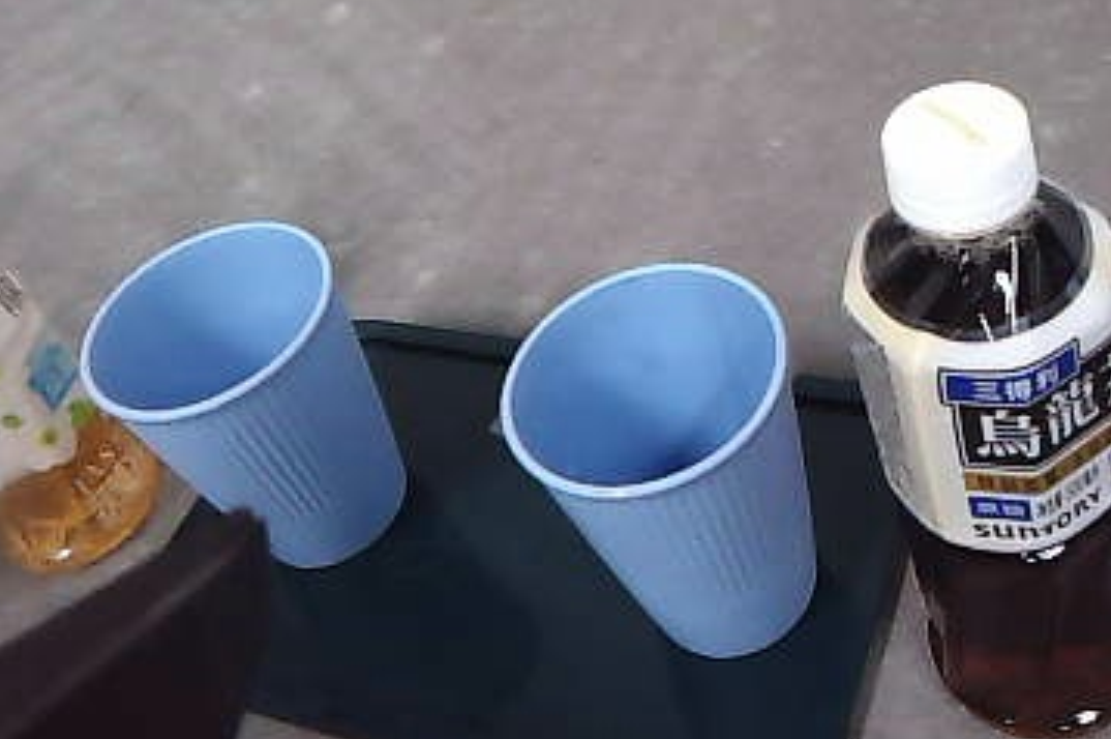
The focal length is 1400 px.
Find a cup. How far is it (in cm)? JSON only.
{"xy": [221, 349], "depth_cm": 48.7}
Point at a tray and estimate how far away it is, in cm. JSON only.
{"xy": [476, 644], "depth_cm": 46.1}
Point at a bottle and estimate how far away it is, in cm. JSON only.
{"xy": [982, 281], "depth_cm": 29.4}
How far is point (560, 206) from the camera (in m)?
0.61
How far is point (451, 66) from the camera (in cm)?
70.7
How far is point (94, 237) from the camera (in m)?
0.68
